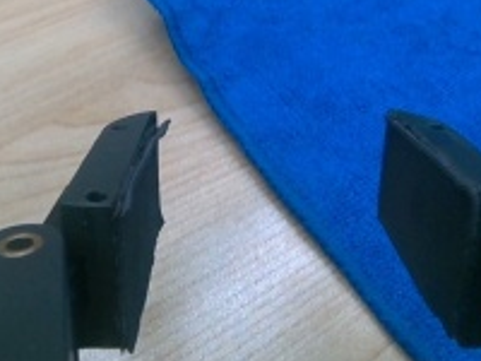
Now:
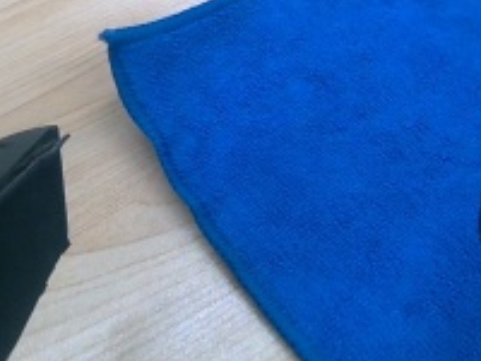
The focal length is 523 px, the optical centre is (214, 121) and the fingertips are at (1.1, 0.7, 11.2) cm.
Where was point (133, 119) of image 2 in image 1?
out of view
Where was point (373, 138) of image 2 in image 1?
[397, 29]
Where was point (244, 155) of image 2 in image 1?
[257, 39]
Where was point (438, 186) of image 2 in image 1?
[465, 77]
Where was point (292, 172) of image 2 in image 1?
[308, 57]
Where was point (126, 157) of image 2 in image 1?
[133, 38]
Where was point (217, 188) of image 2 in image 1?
[228, 68]
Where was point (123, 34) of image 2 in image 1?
out of view
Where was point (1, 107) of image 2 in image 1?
out of view
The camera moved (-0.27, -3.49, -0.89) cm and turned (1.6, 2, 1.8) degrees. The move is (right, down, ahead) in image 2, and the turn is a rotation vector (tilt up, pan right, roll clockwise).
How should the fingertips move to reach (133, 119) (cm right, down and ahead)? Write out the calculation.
In image 1: out of view, so can't triangulate
Depth ~ 18.1 cm
Right of the camera = (x - centre x) * depth / focal length = (133 - 214) * 18.1 / 523 = -2.8 cm
Down from the camera = (y - centre y) * depth / focal length = (119 - 121) * 18.1 / 523 = -0.1 cm
Offset = (right, down, depth) - fingertips = (-2.8, -0.1, 18.1) - (1.1, 0.7, 11.2) = (-3.9, -0.8, 6.9) cm
Is that point where the fingertips would close? no
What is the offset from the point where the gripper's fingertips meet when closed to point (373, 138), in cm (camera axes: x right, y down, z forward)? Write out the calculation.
In image 1: (397, 29)
Lens distortion: small
Corrected for the turn = (397, 29) rotated by (-1.6, -2, -1.8) degrees = (373, 40)
Shift in y = 40 - 138 = -98 px
Pixels from centre = 40 - 121 = -81 px
Depth = (focal length * move down - pixels from centre * move ahead) / shift = (523 * (-3.49) - (-81) * (-0.89)) / (-98) = (-1825.27 - 72.09) / (-98) = -1897.36 / (-98) = 19.4 cm
Right of the camera = (x - centre x) * depth / focal length = (373 - 214) * 19.4 / 523 = 5.9 cm
Down from the camera = (y - centre y) * depth / focal length = (138 - 121) * 19.4 / 523 = 0.6 cm
Offset = (right, down, depth) - fingertips = (5.9, 0.6, 19.4) - (1.1, 0.7, 11.2) = (4.8, -0.1, 8.2) cm
Is that point where the fingertips would close? no
